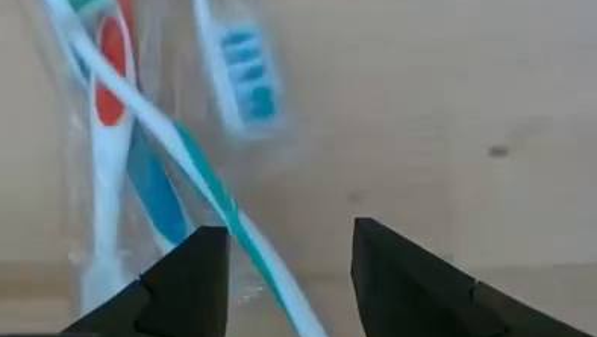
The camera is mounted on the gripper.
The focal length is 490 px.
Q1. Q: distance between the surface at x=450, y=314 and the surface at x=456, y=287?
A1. My estimate is 0.9cm.

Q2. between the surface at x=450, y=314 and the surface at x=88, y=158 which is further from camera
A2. The surface at x=88, y=158 is the more distant one.

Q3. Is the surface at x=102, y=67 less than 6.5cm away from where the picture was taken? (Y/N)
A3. N.

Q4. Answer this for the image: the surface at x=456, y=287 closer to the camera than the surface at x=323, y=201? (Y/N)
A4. Y.

